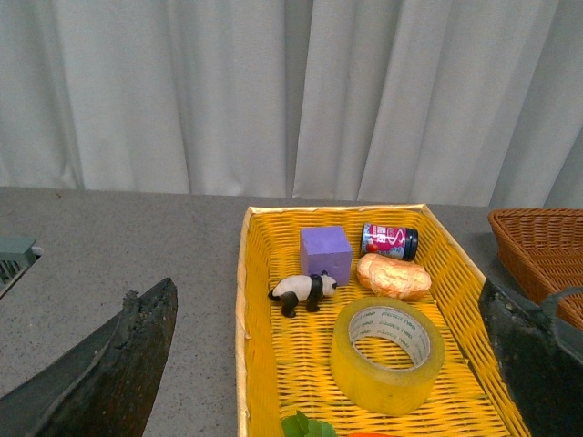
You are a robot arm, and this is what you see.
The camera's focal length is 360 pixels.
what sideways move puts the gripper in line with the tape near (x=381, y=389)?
7.3 centimetres to the right

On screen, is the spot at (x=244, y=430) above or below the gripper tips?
below

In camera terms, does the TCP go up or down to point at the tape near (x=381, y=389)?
down

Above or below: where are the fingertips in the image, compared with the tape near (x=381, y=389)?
above

